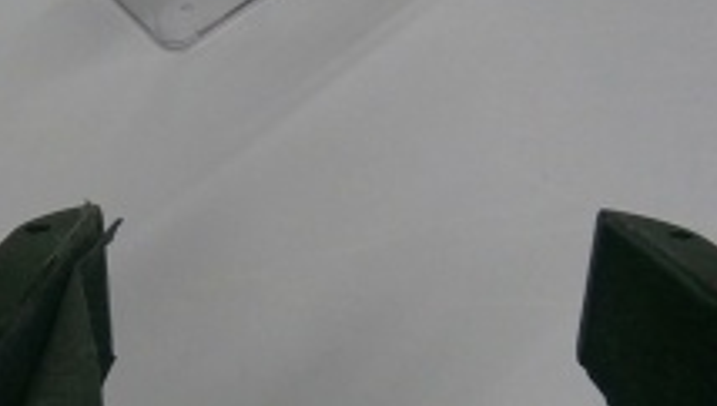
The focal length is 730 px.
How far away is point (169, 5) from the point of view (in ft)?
0.75

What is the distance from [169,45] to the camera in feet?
0.80

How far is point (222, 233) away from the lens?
0.22 meters

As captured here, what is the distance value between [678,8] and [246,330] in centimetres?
19.9

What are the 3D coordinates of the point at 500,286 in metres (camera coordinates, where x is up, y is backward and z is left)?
(-0.025, -0.222, -0.042)

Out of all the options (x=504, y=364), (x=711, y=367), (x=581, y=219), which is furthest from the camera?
(x=581, y=219)

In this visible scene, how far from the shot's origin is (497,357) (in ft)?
0.70

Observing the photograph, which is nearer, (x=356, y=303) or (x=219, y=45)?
(x=356, y=303)

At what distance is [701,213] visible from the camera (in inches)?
9.56

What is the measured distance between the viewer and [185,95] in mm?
238

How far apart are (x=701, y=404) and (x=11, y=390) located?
0.07m

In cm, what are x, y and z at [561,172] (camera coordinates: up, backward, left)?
(1.0, -24.3, -6.4)

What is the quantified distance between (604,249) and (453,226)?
0.13 meters

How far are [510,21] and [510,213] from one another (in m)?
0.08

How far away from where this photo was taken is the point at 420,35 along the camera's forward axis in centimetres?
26.2

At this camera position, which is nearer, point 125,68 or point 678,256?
point 678,256

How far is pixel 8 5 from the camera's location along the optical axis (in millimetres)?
247

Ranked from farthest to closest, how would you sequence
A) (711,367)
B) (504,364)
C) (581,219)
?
(581,219) > (504,364) > (711,367)

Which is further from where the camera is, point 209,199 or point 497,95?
point 497,95

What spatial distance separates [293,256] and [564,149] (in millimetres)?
97

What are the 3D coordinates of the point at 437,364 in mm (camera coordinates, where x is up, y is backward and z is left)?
(-46, -209, -22)

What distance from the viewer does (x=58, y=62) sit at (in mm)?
238

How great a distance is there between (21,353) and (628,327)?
7.0 cm
